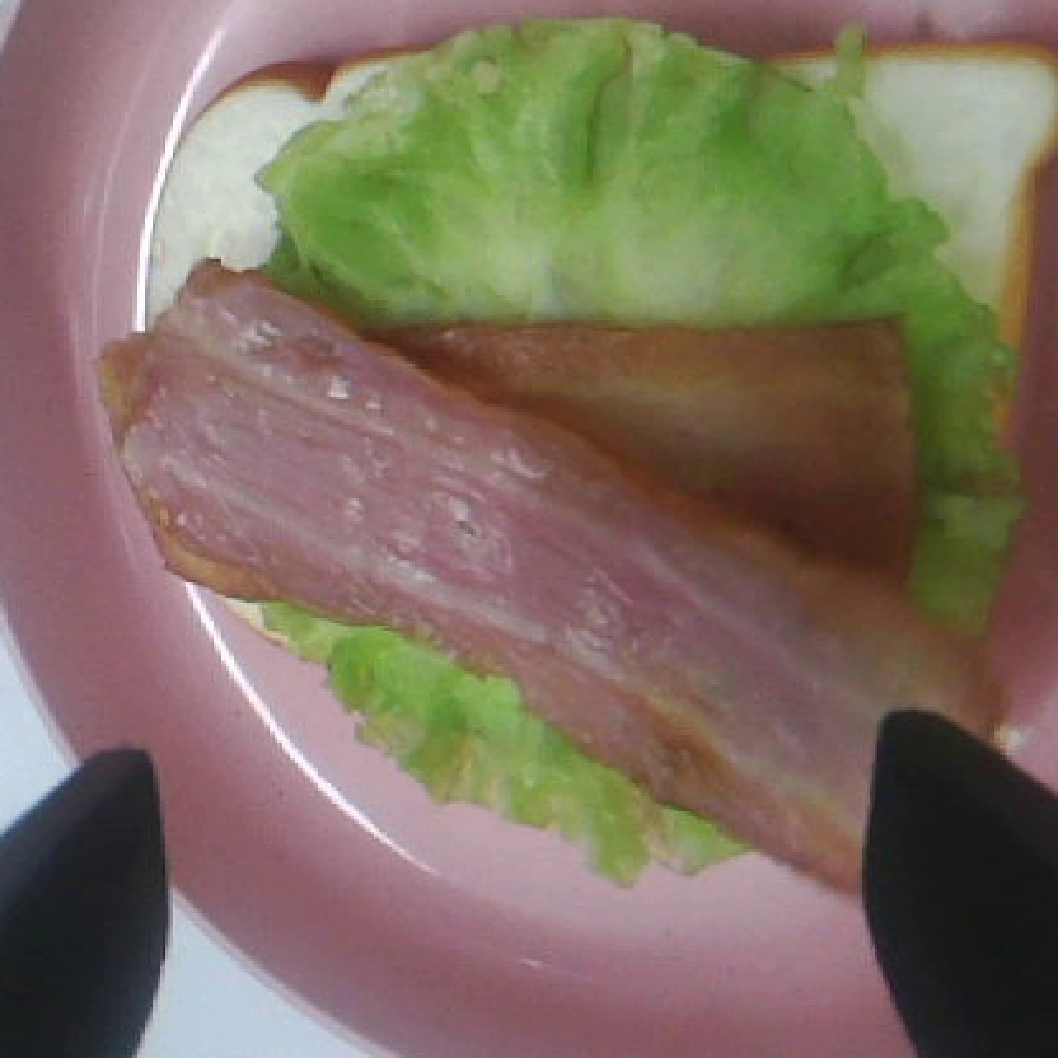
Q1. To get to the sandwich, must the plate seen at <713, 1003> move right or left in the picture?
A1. left

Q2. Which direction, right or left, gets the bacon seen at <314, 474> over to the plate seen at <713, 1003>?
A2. right

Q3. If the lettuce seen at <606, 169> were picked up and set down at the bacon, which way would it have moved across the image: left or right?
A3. left

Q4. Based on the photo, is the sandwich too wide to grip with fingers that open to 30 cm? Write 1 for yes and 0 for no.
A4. 0

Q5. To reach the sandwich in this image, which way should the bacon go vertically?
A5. up

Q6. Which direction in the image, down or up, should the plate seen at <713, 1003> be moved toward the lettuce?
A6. up

